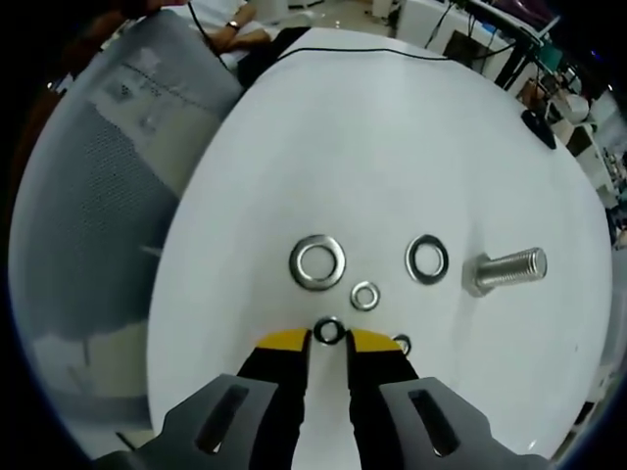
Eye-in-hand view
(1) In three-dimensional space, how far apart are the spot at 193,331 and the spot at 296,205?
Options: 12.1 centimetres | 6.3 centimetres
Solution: 12.1 centimetres
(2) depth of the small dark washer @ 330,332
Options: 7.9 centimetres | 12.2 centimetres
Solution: 12.2 centimetres
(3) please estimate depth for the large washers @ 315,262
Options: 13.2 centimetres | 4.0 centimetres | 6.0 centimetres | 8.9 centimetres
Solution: 13.2 centimetres
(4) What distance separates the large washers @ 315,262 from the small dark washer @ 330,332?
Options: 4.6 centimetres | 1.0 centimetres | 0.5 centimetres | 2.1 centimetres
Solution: 4.6 centimetres
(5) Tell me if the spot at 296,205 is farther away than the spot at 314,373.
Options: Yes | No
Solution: Yes
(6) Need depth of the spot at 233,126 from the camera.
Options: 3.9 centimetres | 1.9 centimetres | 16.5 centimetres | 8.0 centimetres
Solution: 16.5 centimetres
